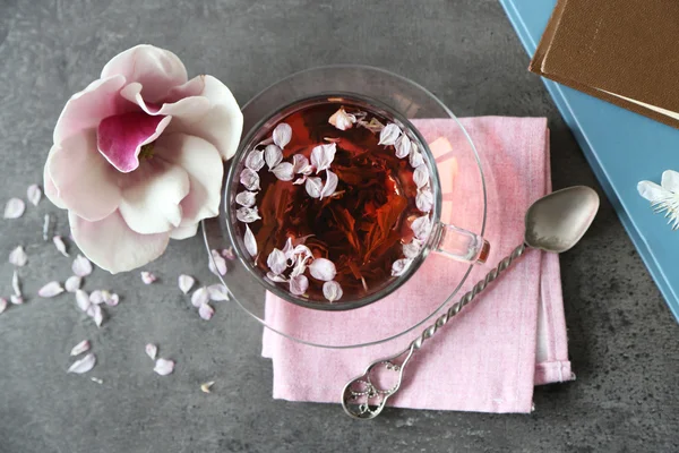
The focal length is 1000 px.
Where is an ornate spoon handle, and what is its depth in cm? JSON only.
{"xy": [392, 368], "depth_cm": 50.1}
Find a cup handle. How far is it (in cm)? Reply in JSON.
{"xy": [461, 244], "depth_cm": 46.3}
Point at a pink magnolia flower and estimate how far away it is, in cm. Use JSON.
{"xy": [142, 156], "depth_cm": 47.3}
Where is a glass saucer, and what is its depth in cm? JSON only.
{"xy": [413, 291], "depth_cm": 49.1}
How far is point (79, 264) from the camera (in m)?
0.528
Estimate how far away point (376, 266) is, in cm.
46.6
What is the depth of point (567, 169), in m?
0.510
